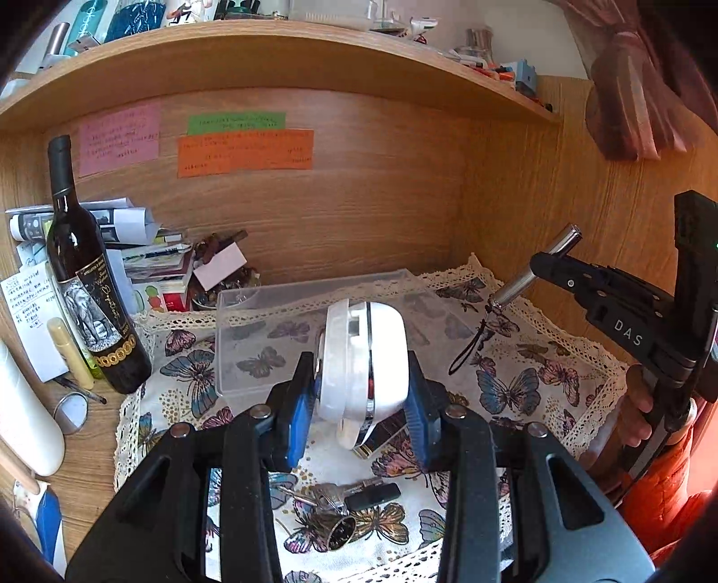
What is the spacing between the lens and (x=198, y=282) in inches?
13.30

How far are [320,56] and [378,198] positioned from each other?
304 mm

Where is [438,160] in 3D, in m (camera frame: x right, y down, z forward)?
(0.154, -0.250, 0.477)

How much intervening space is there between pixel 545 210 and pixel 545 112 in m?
0.16

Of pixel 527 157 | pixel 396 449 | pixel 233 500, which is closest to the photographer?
pixel 233 500

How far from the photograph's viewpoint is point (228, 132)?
31.2 centimetres

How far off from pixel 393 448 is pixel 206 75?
432 mm

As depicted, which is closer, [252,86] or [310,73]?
[310,73]

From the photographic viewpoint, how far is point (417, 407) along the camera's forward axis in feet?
0.27

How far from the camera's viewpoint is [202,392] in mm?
246

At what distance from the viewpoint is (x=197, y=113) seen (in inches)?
10.84

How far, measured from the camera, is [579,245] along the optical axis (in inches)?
12.33

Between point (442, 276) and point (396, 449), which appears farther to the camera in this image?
point (442, 276)

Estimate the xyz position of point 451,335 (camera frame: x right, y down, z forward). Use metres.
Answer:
(0.134, 0.067, 0.382)

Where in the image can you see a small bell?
[340,530]

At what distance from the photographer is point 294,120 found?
1.128 ft

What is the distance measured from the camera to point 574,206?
1.003ft
